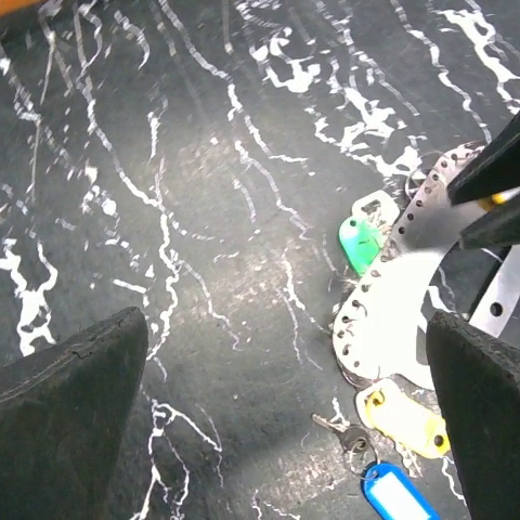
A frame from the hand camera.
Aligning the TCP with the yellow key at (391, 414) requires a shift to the right.
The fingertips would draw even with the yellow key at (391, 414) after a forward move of 1.5 centimeters.
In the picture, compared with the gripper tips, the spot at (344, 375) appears lower.
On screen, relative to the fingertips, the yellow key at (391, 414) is lower.
